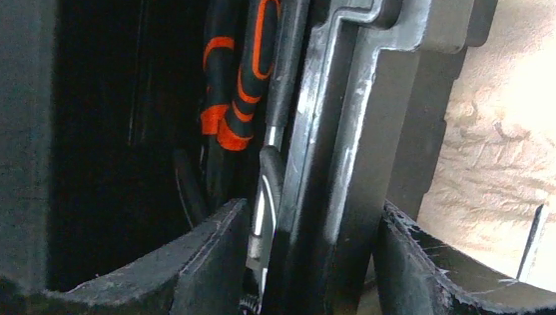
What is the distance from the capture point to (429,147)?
0.518 feet

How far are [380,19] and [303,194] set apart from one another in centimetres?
4.6

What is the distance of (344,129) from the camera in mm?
106

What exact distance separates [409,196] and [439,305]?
0.10 metres

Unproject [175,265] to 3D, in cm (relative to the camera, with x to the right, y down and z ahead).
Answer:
(-2.0, 2.1, 8.9)

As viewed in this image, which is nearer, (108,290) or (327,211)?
(108,290)

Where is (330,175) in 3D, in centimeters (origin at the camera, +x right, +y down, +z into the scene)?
(1.4, 0.5, 11.0)

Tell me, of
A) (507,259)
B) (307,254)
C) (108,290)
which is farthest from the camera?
(507,259)

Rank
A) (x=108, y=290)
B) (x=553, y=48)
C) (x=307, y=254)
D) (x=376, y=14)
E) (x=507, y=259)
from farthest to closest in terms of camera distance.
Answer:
(x=507, y=259) > (x=553, y=48) > (x=307, y=254) > (x=376, y=14) > (x=108, y=290)

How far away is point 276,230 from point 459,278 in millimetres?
52

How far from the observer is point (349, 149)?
105 mm

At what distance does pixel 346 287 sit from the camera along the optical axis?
117 mm

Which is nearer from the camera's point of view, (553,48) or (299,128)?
(299,128)

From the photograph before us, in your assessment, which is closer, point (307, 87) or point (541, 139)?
point (307, 87)

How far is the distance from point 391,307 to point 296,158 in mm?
44

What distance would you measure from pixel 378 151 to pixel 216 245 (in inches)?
1.80

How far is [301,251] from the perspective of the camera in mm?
114

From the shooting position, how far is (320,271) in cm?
11.4

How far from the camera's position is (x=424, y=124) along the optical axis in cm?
14.6

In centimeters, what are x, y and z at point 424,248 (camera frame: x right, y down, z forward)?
(3.3, 2.0, 9.6)

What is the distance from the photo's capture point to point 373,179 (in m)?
0.11

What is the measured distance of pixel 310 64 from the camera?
0.11 meters

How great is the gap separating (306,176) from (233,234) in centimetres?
2.7
